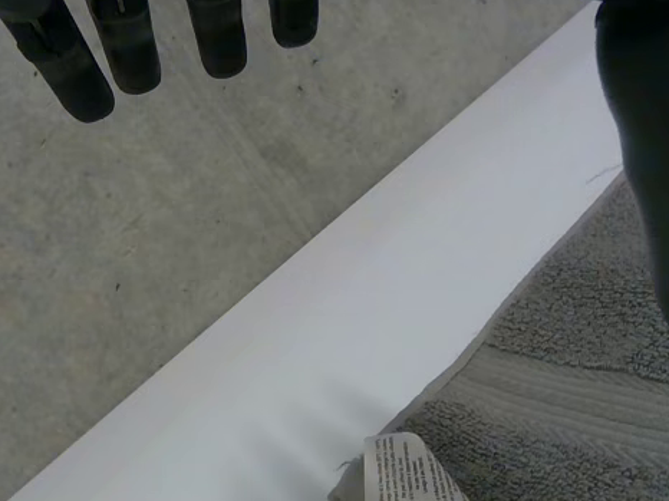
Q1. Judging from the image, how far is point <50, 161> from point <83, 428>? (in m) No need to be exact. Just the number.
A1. 0.28

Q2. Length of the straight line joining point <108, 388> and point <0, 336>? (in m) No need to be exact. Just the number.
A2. 0.12

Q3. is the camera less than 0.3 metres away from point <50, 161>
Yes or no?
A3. no

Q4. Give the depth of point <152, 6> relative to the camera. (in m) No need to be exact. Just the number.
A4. 0.60

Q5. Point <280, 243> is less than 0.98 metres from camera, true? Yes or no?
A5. yes

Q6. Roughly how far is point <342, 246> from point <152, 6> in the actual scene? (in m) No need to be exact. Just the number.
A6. 0.33

